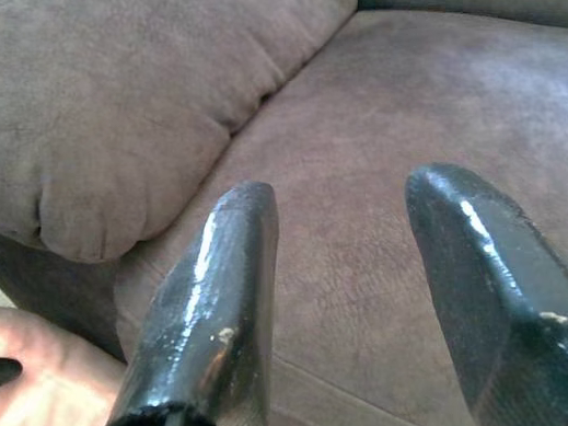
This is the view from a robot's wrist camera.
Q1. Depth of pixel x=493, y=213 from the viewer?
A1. 70 mm

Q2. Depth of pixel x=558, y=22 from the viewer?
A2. 517 mm

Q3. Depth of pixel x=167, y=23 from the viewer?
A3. 299 mm

